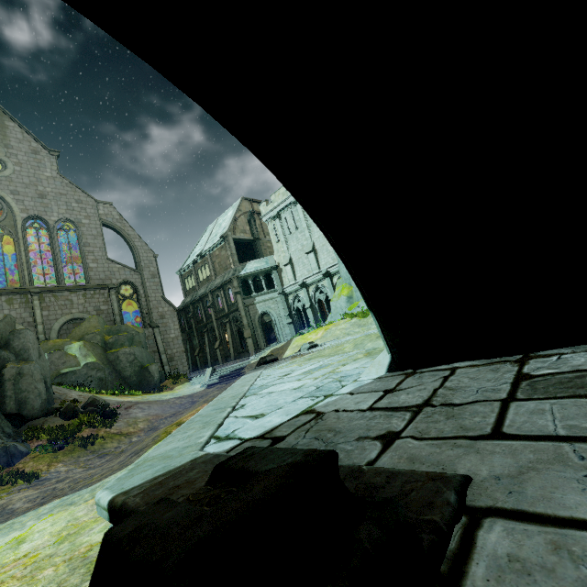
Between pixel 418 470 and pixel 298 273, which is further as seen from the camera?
pixel 298 273

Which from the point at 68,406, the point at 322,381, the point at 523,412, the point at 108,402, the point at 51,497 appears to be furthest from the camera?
the point at 108,402

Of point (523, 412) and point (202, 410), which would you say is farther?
point (202, 410)

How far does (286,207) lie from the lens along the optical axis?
32469 mm

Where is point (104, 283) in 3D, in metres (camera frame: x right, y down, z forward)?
(-18.21, -0.93, 28.22)

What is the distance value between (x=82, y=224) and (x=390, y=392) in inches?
1375

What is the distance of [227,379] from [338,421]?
21.1 metres

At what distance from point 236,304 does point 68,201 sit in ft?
62.9

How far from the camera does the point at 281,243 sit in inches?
1318

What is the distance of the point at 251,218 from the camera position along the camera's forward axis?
38969 mm

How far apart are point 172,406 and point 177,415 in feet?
10.1

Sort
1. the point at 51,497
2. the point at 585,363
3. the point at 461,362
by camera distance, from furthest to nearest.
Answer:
the point at 51,497
the point at 461,362
the point at 585,363

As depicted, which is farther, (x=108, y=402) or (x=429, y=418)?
(x=108, y=402)

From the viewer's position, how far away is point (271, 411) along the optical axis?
3.51 m

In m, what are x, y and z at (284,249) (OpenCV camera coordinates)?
(-0.97, -4.97, 32.81)

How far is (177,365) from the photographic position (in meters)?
31.2

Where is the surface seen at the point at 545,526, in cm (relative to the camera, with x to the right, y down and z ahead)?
(76, 70, 88)

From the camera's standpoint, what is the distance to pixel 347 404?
279 centimetres

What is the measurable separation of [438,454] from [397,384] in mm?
1649

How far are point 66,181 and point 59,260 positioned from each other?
8607mm

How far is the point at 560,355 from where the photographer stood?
2.41 m

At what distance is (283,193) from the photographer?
3238 cm

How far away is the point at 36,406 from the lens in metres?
13.8
